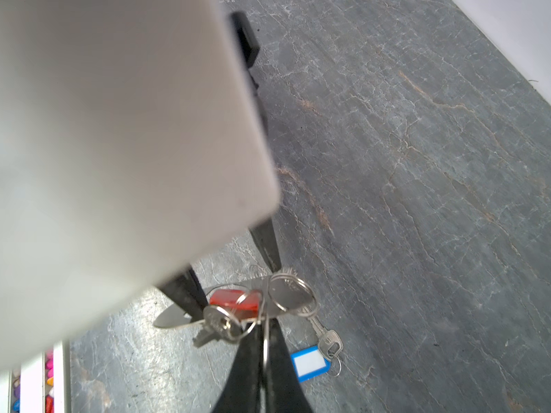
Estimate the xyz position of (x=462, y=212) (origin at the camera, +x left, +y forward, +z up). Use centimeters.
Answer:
(-23.4, 30.9, -0.7)

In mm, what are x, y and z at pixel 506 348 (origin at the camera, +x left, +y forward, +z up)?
(-237, 262, -138)

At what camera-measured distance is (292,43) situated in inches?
15.17

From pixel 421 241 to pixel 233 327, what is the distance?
0.276m

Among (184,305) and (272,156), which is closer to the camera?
(184,305)

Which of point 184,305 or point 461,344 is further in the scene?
point 461,344

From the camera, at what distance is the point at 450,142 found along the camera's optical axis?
0.344 meters

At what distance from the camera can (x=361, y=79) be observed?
371mm

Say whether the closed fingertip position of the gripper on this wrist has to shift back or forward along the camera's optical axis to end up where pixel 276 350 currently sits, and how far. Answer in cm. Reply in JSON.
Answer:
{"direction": "back", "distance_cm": 2.1}

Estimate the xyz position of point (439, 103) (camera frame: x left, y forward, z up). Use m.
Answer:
(-0.249, 0.367, 0.148)

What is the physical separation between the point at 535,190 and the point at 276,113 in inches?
14.06

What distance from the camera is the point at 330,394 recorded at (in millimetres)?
232

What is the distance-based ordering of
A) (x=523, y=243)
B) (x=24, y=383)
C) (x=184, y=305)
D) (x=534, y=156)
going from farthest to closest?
(x=534, y=156) → (x=523, y=243) → (x=24, y=383) → (x=184, y=305)

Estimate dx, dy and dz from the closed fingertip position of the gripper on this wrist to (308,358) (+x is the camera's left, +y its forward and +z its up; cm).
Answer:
(-3.9, 13.9, -9.2)

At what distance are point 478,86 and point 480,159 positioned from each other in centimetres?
13.4

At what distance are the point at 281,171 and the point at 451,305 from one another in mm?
236

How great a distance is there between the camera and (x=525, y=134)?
0.360m

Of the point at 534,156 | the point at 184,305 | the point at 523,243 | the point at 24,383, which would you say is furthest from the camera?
the point at 534,156

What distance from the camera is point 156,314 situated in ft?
0.782

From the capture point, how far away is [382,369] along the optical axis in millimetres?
244

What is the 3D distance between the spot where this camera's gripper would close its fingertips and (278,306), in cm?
1.3

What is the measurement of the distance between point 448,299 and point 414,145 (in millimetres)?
188

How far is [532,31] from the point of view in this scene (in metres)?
0.398

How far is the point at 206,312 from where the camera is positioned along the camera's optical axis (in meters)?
0.099

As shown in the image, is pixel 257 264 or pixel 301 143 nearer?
pixel 257 264

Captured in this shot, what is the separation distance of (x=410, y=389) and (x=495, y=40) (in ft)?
1.787

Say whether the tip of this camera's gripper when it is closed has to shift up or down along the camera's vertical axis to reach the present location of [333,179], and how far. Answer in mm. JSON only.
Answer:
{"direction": "up", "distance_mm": 81}
